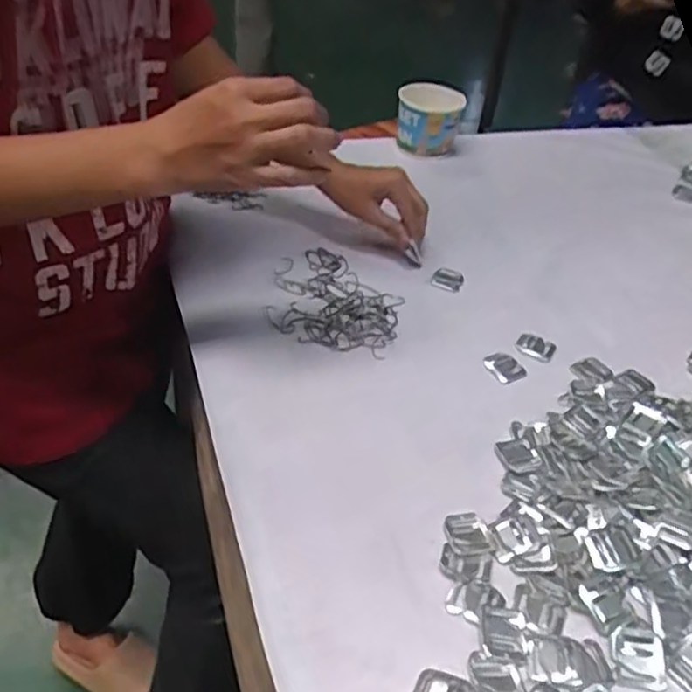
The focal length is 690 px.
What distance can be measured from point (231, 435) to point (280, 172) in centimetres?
20.1

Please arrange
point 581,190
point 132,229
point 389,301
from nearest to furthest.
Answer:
1. point 132,229
2. point 389,301
3. point 581,190

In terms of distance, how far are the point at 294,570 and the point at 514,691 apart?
0.499 ft

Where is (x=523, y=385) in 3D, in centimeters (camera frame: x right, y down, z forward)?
(15.9, 3.5, 61.6)

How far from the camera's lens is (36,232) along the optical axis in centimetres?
51.3

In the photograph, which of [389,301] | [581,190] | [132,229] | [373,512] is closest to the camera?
[373,512]

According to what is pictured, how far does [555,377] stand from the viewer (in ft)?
2.059

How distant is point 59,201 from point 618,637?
0.458m

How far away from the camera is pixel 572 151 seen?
1016 mm

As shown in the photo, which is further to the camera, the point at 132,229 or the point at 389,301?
the point at 389,301

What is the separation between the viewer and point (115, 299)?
61.7cm

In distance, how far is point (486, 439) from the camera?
560mm

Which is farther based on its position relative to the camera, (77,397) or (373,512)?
(77,397)

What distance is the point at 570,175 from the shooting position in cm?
94.3

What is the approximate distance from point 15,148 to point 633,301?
1.933 feet

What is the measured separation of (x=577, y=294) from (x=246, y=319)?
346 mm

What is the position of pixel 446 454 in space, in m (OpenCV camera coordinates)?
(0.079, 0.086, 0.545)

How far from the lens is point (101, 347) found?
615mm

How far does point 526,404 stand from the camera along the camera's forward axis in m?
0.596

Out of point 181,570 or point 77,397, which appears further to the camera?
point 181,570

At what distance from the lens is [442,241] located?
770mm

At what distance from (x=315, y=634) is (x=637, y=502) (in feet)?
0.842

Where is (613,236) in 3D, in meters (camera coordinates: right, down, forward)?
(0.321, -0.131, 0.826)
